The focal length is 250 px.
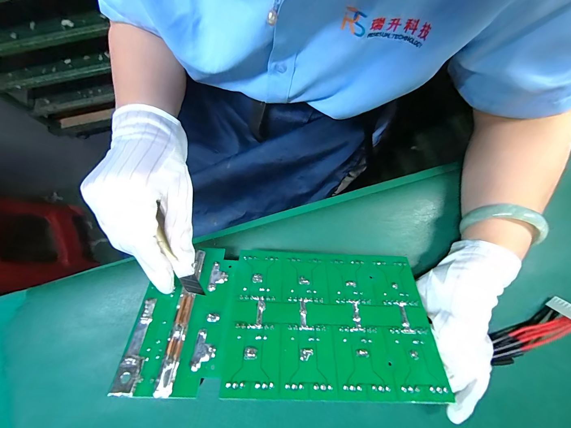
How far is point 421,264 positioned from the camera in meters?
0.292

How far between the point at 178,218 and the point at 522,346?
366 millimetres

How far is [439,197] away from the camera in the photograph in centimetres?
30.8

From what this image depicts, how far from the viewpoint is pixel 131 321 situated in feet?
0.959

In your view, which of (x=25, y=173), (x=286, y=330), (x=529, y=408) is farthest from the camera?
(x=25, y=173)

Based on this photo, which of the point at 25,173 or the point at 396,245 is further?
the point at 25,173

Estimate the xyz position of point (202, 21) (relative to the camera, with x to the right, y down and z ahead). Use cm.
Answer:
(-8.1, -18.8, 24.1)

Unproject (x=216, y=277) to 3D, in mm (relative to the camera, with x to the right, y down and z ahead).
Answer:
(-69, 64, 247)

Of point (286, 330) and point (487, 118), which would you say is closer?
point (286, 330)

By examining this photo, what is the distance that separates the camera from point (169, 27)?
0.774 feet

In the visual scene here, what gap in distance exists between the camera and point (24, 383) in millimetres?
286

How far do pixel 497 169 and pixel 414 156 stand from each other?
1.507ft

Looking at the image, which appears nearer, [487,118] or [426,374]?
[426,374]

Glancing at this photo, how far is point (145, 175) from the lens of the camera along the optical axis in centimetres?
19.0

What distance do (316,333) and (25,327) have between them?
0.347m

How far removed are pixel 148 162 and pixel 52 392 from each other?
302mm

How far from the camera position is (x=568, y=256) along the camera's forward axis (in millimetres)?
293

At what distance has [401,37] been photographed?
22.4 centimetres

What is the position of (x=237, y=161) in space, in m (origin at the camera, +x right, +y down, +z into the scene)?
(-0.068, -0.075, 0.352)

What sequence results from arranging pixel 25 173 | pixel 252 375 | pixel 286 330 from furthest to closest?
1. pixel 25 173
2. pixel 286 330
3. pixel 252 375

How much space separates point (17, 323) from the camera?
11.60 inches

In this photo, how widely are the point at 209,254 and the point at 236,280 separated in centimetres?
4.2

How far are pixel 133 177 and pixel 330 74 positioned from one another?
222mm
